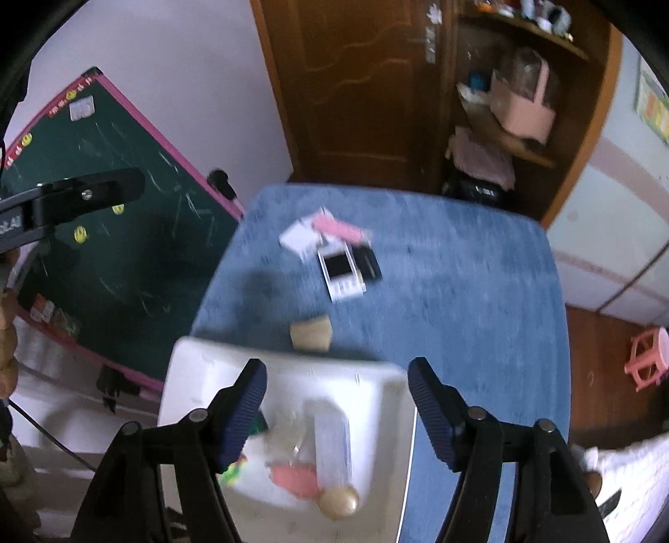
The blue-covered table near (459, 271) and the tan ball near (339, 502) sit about 39 centimetres from each other.
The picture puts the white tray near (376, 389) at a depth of 33 centimetres.
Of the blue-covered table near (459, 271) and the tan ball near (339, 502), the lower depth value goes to the tan ball.
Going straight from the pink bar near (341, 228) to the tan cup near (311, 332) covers 18 centimetres.
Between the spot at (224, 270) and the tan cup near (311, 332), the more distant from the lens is the spot at (224, 270).
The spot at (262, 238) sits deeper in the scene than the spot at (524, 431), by 41 centimetres.
